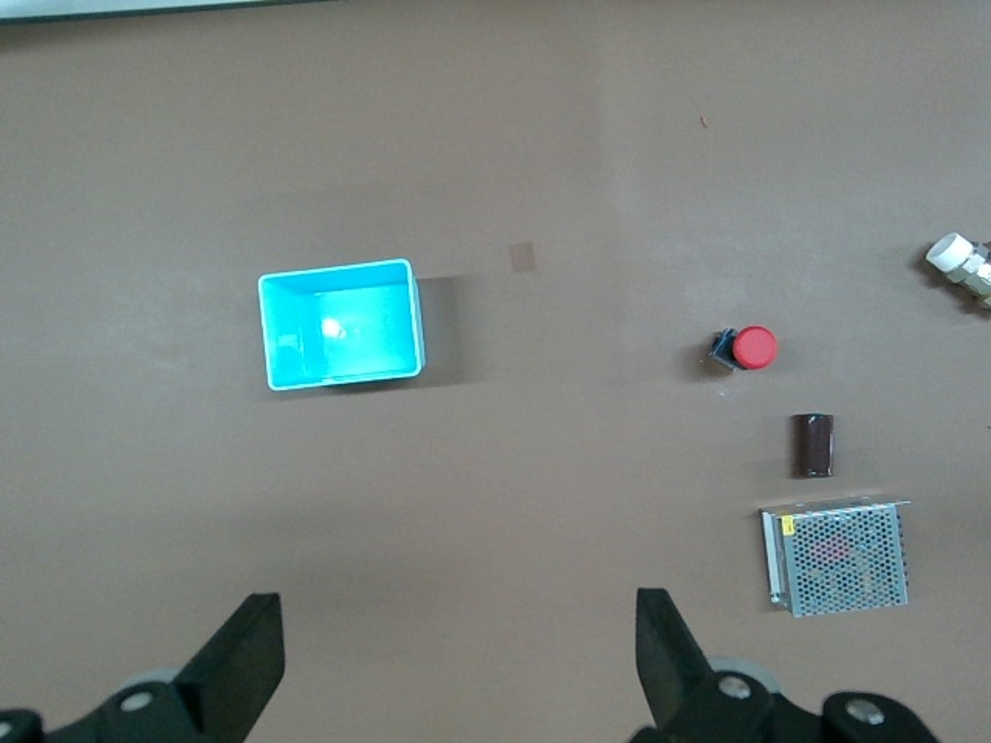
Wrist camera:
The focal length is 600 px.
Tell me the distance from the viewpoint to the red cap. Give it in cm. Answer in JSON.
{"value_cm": 52.9}
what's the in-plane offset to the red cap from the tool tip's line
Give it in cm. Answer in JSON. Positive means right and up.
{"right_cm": 23.5, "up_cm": 6.0}
